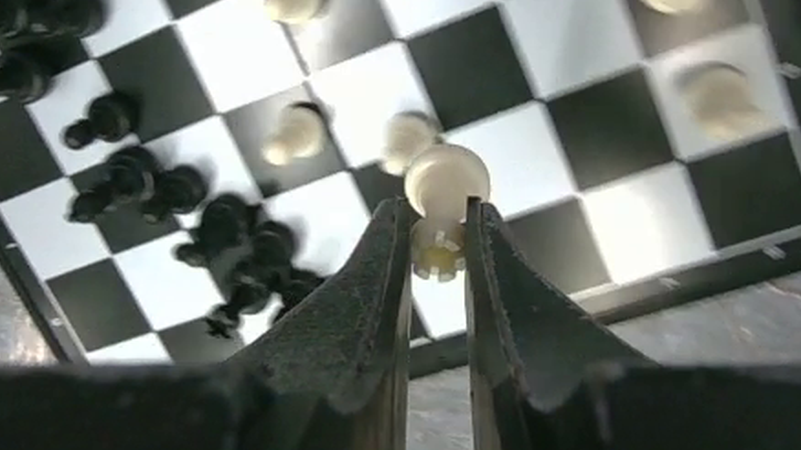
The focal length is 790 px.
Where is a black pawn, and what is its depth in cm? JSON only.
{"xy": [112, 117], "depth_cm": 24.8}
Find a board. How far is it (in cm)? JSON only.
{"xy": [489, 30], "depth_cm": 22.8}
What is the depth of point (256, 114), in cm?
24.8
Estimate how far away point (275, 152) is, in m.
0.241
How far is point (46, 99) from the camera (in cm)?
25.9
